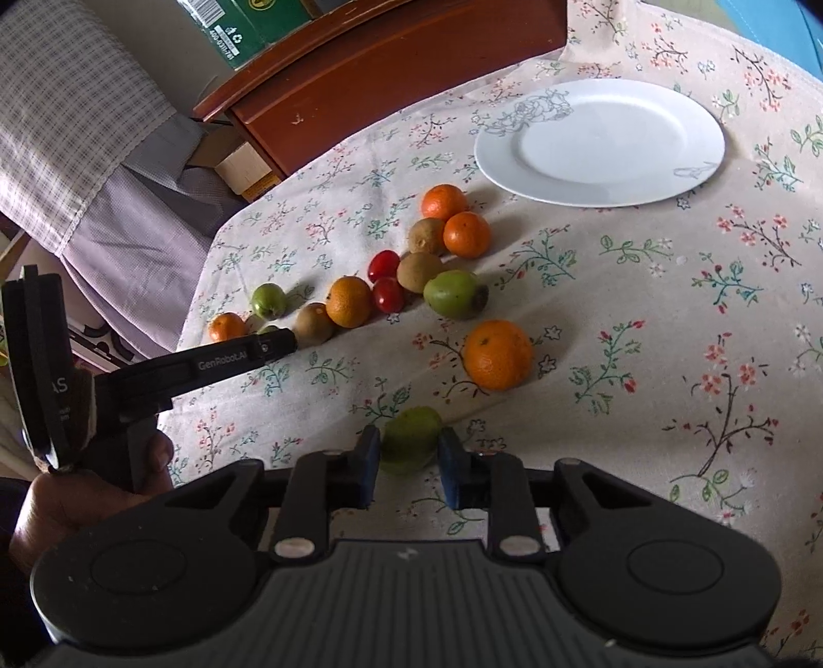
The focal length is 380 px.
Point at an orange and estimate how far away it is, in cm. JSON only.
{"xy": [498, 355], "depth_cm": 16.8}
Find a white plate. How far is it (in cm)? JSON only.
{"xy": [600, 139], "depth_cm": 24.4}
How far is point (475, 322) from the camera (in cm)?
21.6
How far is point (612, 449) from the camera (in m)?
0.144
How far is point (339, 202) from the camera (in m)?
0.366
